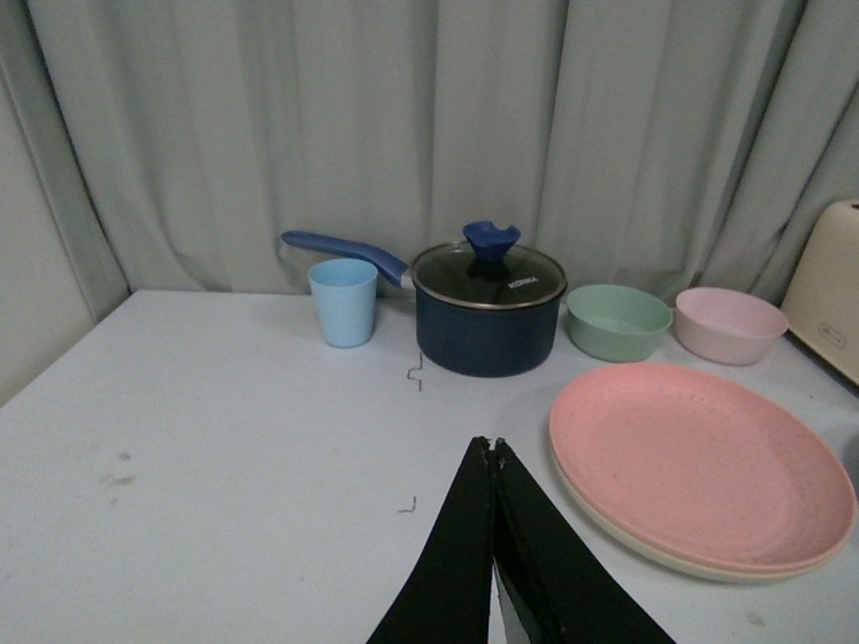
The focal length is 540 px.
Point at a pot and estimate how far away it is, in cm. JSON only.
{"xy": [478, 338], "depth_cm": 54.3}
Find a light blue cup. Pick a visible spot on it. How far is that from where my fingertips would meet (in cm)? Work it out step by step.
Where the fingertips would meet: at (476, 442), depth ~ 10.2 cm
Light blue cup: at (344, 298), depth ~ 57.8 cm
Forward = object depth - fingertip depth = 57.8 - 10.2 = 47.6 cm
Right of the fingertips ~ -10.0 cm
Down from the fingertips ~ -5.5 cm
Distance = sqrt(forward**2 + right**2 + down**2) = sqrt(47.6**2 + (-10.0)**2 + (-5.5)**2) = 48.9 cm
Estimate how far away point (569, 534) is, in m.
0.075
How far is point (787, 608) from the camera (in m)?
0.348
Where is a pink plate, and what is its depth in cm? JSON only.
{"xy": [693, 468], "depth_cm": 44.5}
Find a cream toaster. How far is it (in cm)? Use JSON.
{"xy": [822, 301], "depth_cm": 60.1}
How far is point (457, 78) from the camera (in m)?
0.542
